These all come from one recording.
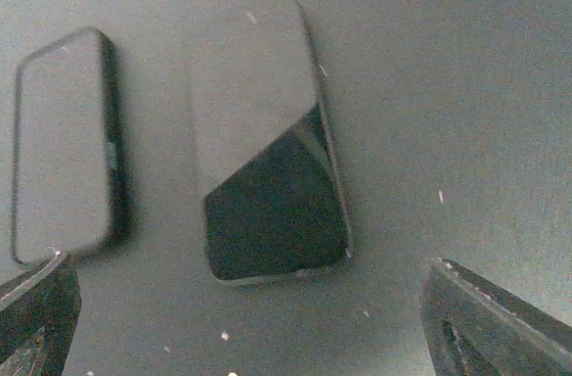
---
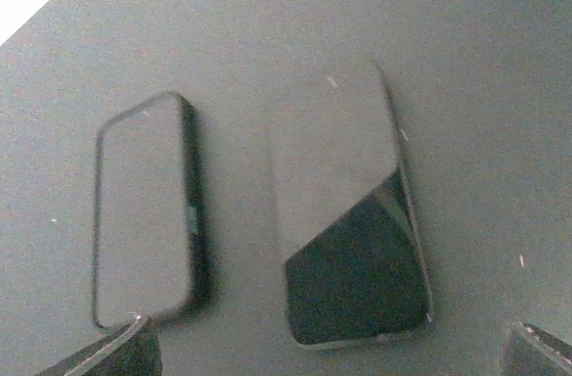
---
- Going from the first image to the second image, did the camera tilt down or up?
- up
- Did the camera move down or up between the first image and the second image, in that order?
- up
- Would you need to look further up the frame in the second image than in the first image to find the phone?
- no
